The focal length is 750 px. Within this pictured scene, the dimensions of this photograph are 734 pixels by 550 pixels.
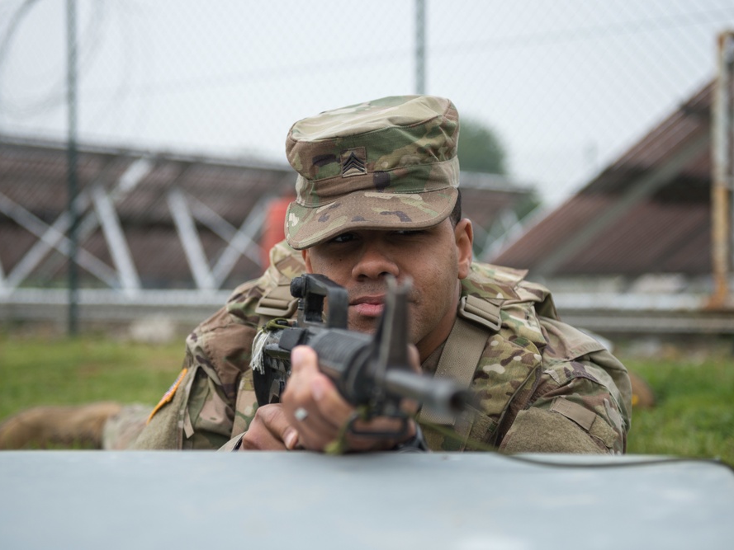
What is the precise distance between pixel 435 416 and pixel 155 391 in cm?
355

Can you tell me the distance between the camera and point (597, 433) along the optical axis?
1.83 m

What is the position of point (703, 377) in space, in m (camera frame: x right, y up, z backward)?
(1.95, -0.59, -4.30)

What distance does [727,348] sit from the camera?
18.5ft

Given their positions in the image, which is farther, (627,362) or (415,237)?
(627,362)

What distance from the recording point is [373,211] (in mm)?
1787

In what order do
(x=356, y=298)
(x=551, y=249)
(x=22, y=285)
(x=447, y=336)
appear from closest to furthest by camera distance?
(x=356, y=298)
(x=447, y=336)
(x=551, y=249)
(x=22, y=285)

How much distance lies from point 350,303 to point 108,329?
729cm

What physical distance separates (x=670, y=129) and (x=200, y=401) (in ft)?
16.0

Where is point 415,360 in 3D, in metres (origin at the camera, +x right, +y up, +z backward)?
(0.07, -0.13, -1.10)

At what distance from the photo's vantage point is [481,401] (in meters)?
1.99

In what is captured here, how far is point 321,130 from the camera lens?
2.00 meters

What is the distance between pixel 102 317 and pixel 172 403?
6.56 meters

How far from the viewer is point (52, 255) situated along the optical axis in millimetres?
9817

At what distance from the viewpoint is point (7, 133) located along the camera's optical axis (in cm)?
827

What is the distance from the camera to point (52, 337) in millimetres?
8256

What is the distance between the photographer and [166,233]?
1084 centimetres

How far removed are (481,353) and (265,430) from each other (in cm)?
73

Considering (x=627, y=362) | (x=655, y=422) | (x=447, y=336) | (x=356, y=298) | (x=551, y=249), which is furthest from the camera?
(x=551, y=249)

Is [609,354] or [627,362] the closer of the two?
[609,354]

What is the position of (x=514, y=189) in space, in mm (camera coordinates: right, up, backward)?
(1708, 992, -8615)

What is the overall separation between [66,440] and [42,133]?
556 centimetres

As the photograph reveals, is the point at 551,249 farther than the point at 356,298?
Yes
